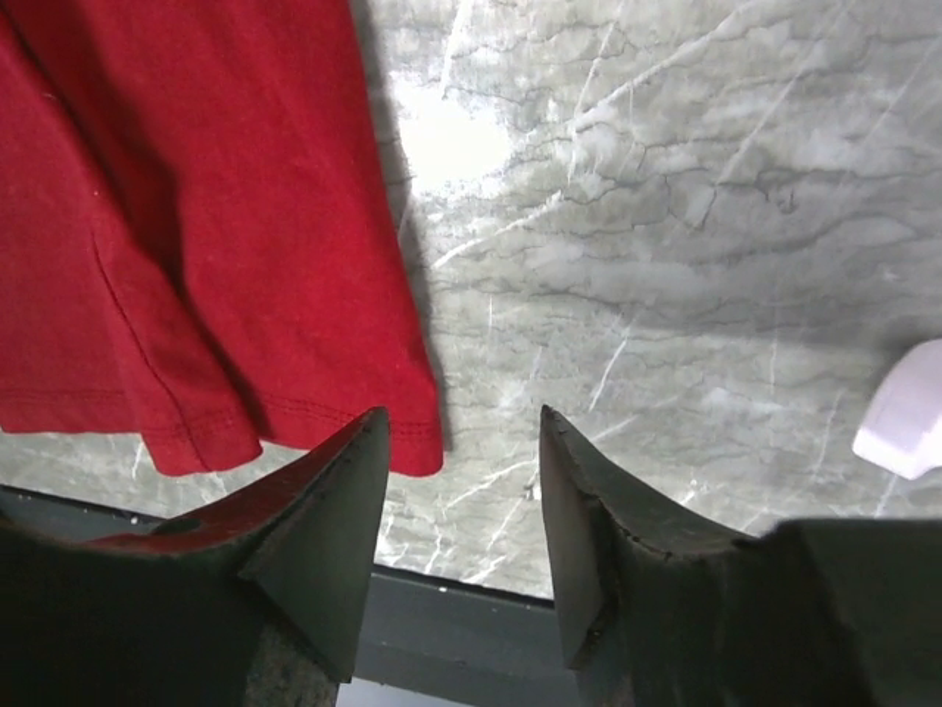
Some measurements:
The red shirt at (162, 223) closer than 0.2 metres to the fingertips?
Yep.
